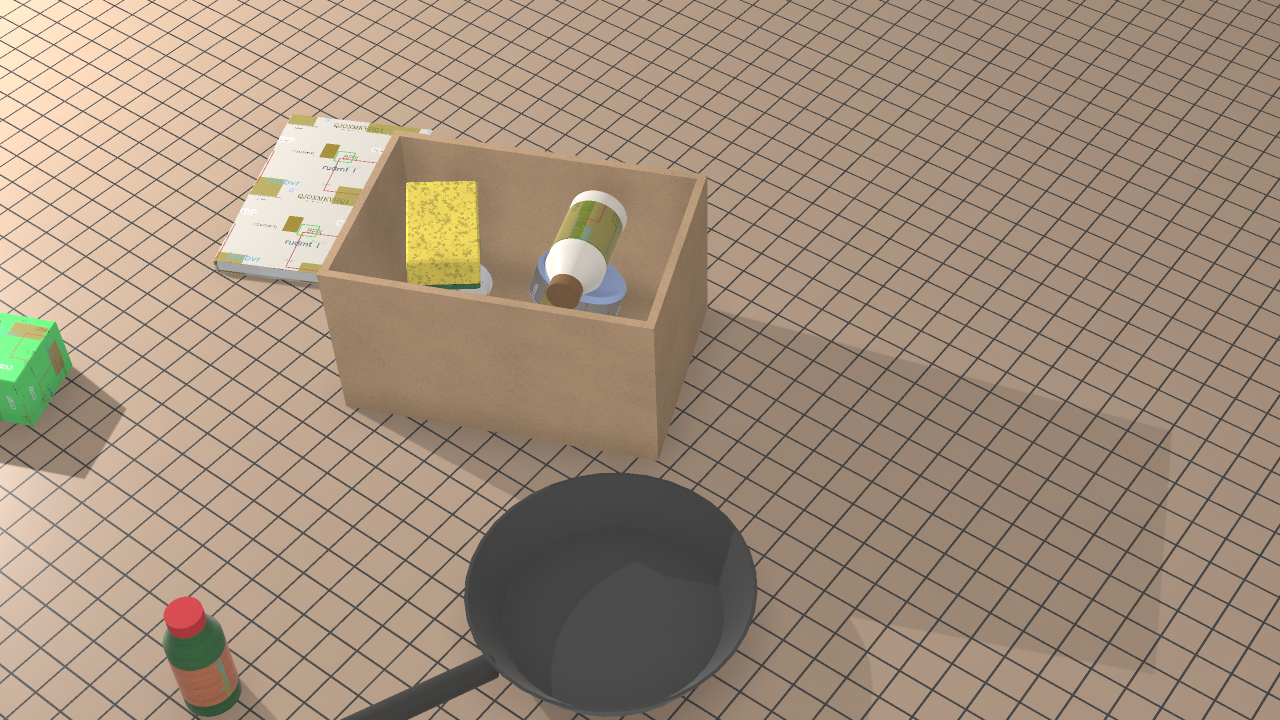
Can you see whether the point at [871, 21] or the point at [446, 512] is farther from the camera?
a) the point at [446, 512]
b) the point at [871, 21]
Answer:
b)
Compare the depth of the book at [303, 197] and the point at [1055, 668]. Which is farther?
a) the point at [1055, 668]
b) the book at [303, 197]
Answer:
b)
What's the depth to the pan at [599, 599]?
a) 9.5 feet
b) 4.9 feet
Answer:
b)
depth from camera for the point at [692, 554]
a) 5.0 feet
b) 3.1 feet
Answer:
a)
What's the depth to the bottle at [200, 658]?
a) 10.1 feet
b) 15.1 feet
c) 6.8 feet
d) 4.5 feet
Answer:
d)
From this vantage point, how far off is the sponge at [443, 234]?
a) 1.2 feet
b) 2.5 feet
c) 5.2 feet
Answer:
c)
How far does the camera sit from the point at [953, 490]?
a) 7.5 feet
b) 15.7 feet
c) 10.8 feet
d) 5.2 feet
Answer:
d)
